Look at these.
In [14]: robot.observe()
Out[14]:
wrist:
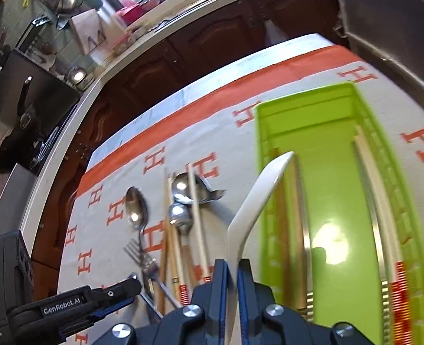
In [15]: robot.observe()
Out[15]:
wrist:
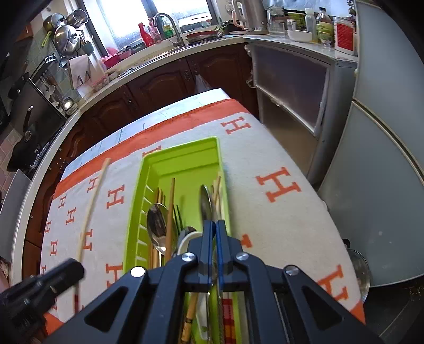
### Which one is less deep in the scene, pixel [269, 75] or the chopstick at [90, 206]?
The chopstick at [90, 206]

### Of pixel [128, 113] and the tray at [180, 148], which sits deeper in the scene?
Pixel [128, 113]

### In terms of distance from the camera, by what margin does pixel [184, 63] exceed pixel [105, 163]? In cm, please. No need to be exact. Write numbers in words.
Thirty-six centimetres

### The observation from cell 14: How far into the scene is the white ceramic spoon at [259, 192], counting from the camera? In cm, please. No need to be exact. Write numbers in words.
Ten centimetres

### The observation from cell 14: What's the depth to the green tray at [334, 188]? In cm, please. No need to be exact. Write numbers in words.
Nineteen centimetres

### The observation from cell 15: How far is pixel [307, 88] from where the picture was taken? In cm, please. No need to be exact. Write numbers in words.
Forty-five centimetres

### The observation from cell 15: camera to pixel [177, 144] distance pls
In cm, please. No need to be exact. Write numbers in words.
Thirty centimetres

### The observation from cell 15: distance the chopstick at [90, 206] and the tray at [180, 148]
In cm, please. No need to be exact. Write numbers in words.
Twenty-four centimetres

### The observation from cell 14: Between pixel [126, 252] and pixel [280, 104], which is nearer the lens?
Pixel [280, 104]

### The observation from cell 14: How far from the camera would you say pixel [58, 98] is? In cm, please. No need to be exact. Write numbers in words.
Eighty-two centimetres

